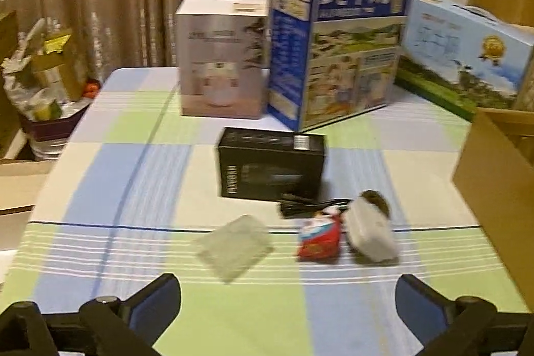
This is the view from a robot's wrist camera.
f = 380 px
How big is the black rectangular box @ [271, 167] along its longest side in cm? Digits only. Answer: 12.6
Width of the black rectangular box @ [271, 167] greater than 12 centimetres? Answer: No.
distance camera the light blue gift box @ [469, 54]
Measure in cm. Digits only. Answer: 63.7
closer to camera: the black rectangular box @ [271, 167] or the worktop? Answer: black rectangular box
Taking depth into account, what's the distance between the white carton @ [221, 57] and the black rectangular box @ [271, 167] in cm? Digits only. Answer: 21.6
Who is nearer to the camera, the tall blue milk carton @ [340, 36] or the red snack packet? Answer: red snack packet
